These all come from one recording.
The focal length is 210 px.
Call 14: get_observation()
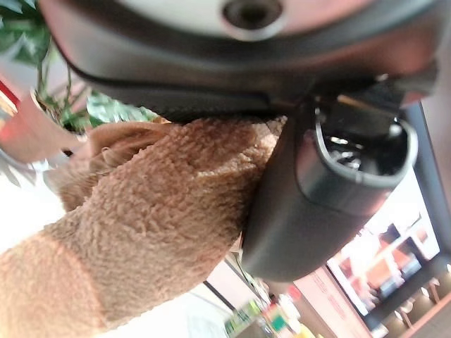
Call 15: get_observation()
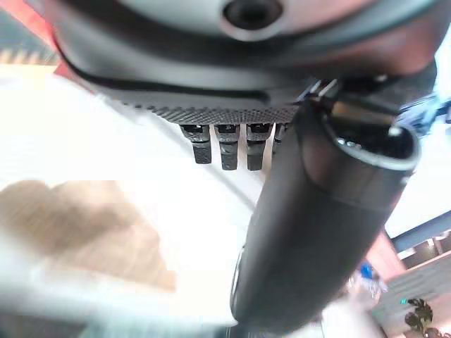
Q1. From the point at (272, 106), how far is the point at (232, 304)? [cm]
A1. 10.2

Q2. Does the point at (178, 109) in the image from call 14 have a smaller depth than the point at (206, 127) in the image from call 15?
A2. Yes.

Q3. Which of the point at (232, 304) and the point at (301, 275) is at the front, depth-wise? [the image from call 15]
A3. point at (301, 275)

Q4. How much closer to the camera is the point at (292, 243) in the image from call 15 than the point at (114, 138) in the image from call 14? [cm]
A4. 3.0

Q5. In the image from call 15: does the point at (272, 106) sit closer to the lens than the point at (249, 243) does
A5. Yes.

